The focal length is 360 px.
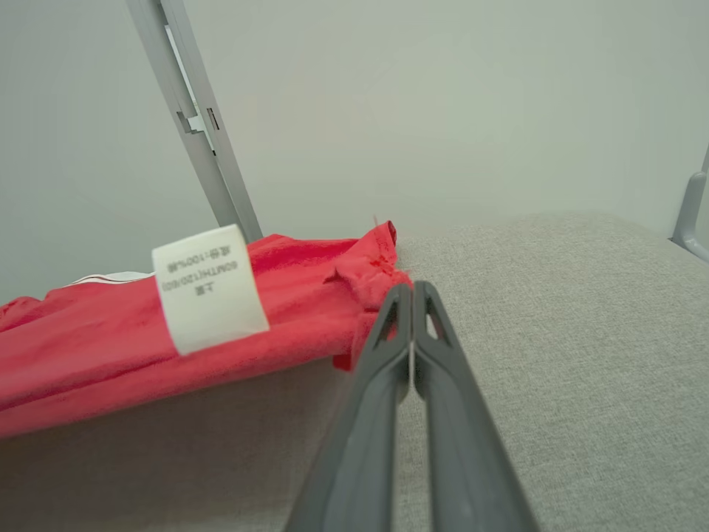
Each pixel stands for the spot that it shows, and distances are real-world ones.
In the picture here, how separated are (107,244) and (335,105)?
0.522 m

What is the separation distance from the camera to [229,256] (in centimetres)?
10.9

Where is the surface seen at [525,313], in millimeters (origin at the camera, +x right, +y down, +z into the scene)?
(128, 36, 260)

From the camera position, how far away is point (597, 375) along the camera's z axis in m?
0.203

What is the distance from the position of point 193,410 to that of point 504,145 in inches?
25.95

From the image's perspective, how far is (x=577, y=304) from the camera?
0.258m

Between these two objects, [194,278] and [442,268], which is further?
[442,268]

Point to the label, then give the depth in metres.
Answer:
(207,287), 0.108 metres

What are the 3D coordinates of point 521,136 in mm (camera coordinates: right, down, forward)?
(318, -247, 659)

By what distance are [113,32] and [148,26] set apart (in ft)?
0.179

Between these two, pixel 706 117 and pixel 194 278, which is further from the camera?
pixel 706 117

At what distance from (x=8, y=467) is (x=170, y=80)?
0.577 meters

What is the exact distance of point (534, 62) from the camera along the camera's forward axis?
595 millimetres

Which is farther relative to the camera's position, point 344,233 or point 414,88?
point 344,233

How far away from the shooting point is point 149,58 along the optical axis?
1.966 feet

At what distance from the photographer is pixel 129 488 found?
20.4cm

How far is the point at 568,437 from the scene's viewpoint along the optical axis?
177mm

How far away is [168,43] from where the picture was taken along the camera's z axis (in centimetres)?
59.1
